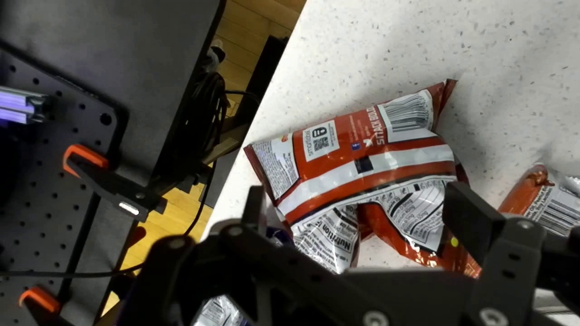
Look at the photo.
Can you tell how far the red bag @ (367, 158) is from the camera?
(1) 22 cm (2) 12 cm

1

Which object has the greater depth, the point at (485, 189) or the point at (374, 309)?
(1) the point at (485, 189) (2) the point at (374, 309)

1

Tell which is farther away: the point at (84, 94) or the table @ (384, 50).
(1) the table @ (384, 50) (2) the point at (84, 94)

2

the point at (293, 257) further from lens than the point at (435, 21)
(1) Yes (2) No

2

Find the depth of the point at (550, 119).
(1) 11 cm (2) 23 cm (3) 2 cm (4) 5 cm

2

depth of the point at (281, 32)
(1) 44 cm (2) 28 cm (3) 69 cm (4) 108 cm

4

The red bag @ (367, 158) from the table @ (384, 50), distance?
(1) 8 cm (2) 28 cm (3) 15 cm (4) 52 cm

1

